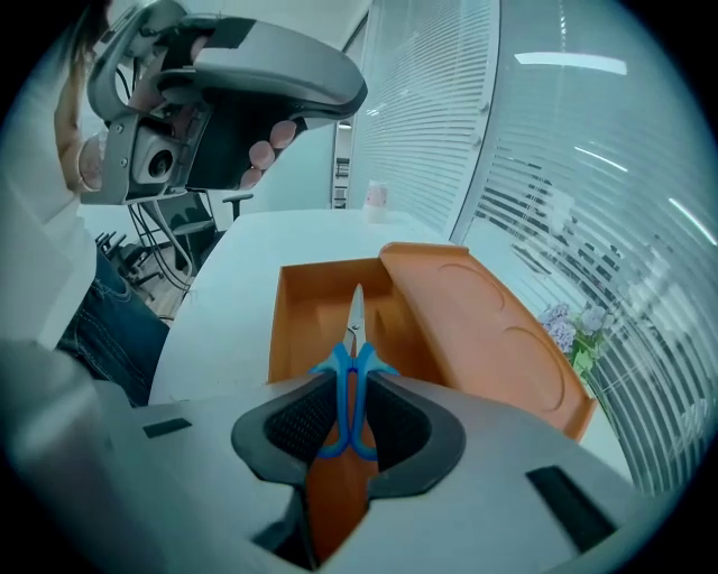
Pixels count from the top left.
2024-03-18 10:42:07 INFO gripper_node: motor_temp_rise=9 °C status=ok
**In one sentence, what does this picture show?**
A gripper holds a pair of blue-handled scissors over an open orange box on a white table, while a person at the left holds another gripper device.

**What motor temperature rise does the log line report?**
9 °C

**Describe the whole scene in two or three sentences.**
In an office-like room with glass partitions and blinds, a gripper in the foreground holds blue-handled scissors above an open orange box on a white table. A person in a light top and jeans stands at the left, holding a second grey and black gripper device with a camera on it. Purple flowers are visible at the right, and a pale cup-like object stands towards the far end of the table.

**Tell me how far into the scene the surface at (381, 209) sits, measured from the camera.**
approx. 44.7 cm

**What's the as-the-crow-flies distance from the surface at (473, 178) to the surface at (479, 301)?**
approx. 38.3 cm

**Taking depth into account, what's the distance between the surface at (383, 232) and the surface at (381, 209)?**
approx. 8.6 cm

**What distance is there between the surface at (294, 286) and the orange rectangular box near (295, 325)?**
approx. 4.5 cm

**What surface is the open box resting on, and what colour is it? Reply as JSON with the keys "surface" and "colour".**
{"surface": "table", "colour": "white"}

